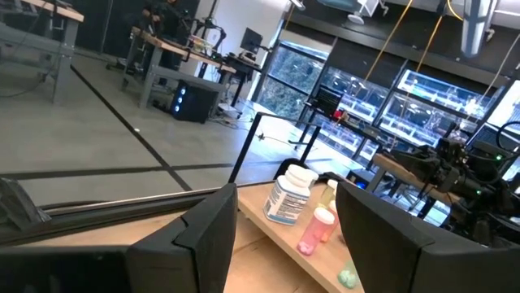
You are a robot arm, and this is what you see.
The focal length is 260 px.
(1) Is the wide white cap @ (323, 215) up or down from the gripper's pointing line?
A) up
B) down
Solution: B
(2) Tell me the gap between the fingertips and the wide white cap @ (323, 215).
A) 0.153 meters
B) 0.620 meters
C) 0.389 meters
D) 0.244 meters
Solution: D
